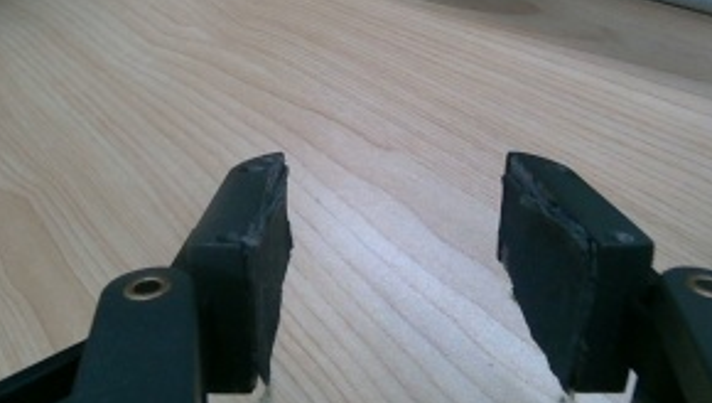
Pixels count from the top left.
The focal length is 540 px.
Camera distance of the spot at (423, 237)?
18.4 centimeters
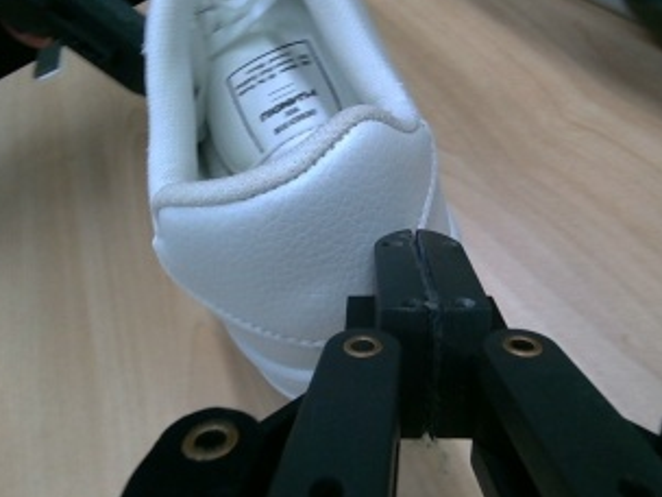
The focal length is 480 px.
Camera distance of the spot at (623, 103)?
18.8 centimeters
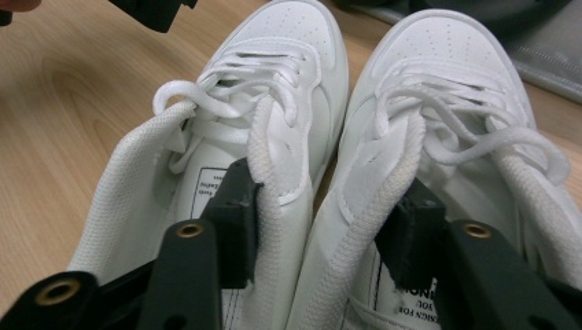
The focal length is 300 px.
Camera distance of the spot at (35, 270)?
18.2 centimeters
